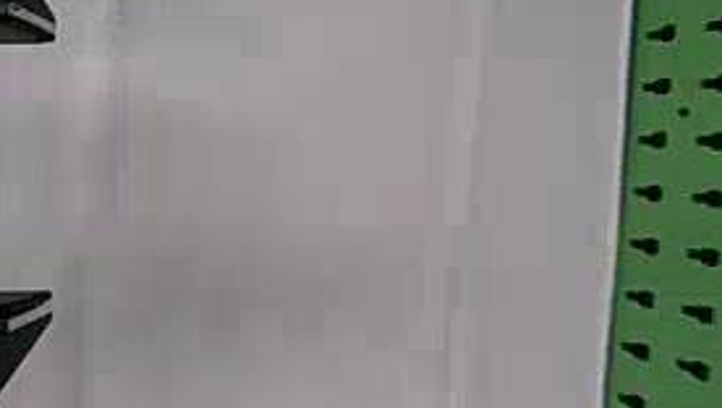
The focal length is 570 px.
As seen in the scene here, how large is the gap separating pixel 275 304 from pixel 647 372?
0.380 m

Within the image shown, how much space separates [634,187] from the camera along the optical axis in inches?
22.31

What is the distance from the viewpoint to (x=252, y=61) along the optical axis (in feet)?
1.104

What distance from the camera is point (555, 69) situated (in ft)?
1.643

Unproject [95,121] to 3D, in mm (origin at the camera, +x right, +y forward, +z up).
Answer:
(-144, 289, 44)

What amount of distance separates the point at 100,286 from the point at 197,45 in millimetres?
148

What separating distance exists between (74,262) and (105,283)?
0.070 ft

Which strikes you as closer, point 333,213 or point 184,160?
point 184,160

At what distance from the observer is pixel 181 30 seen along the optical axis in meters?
0.310

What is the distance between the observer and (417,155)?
420 mm

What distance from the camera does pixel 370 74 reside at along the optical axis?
386 millimetres

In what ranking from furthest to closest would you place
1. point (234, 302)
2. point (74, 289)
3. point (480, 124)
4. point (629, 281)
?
point (629, 281) > point (480, 124) > point (234, 302) > point (74, 289)

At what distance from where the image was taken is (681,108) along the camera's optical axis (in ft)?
1.758

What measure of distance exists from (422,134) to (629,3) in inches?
11.44

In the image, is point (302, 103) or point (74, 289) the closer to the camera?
point (74, 289)

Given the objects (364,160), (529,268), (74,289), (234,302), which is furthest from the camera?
(529,268)

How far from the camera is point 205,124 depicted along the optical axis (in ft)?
1.065

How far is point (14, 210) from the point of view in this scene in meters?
0.272

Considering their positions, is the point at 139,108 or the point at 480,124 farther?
the point at 480,124

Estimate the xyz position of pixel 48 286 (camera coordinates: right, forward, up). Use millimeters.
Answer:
(-167, 287, -45)

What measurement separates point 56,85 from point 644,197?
0.513 meters

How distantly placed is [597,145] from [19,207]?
48.2 cm

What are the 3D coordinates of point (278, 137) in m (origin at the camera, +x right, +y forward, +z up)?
(-0.053, 0.352, 0.042)
